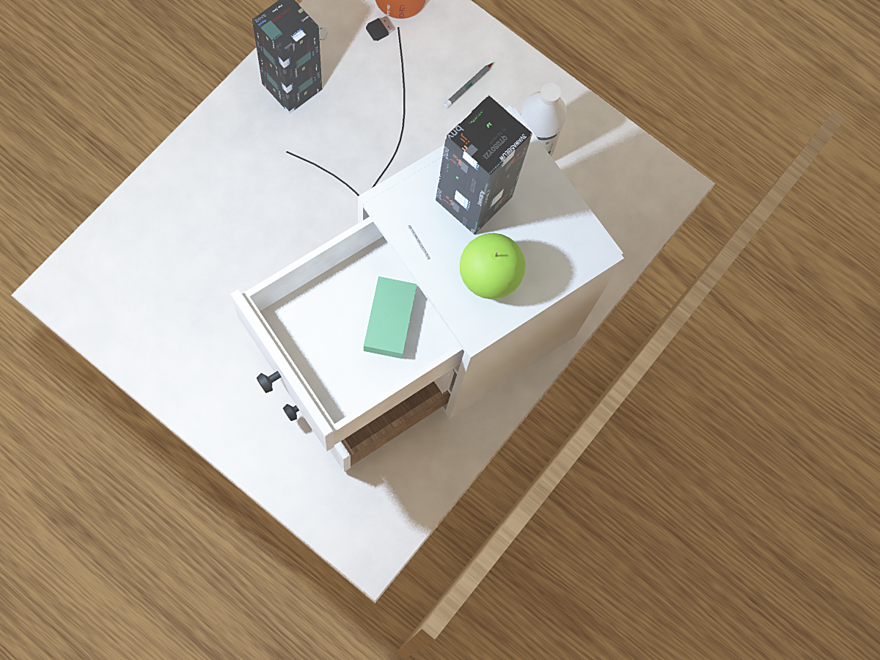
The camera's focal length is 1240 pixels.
[request] What's the depth to the plug @ [379, 28]?
1. 12.2 ft 2. 2.2 ft 3. 3.8 ft 4. 6.8 ft
[reply] 4
[request] What's the depth to the block @ [389, 317]?
1. 5.5 ft 2. 7.7 ft
[reply] 1
[request] What's the depth to the point at [228, 300]?
1. 11.9 ft 2. 6.4 ft 3. 22.2 ft
[reply] 2
[request] What's the depth to the point at [405, 100]?
1. 3.4 ft 2. 6.8 ft 3. 13.5 ft 4. 1.7 ft
[reply] 2
[request] What's the depth to the box @ [288, 53]?
1. 14.8 ft 2. 9.5 ft 3. 6.1 ft 4. 3.9 ft
[reply] 3
[request] What's the depth to the point at [94, 540]?
1. 24.2 ft 2. 14.0 ft 3. 4.7 ft 4. 8.1 ft
[reply] 4
